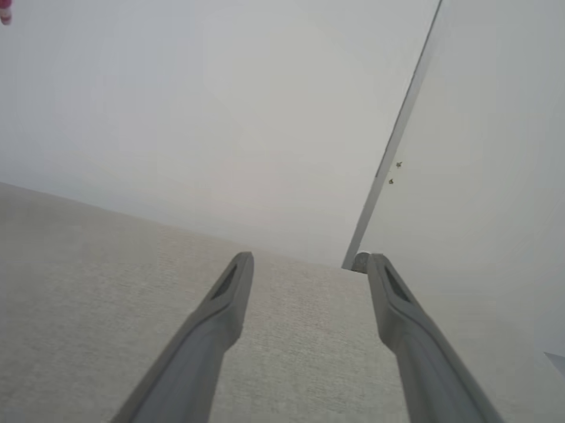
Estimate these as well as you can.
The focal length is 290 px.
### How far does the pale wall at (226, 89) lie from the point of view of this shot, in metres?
Depth: 0.492 m.

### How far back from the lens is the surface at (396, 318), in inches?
That's 3.0 in.

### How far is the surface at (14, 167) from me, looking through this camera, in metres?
That's 0.593 m.

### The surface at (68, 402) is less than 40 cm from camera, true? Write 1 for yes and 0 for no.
1

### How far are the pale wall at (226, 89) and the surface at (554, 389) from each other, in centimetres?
roughly 59.1 cm

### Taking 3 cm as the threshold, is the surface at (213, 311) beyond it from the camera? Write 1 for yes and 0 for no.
1

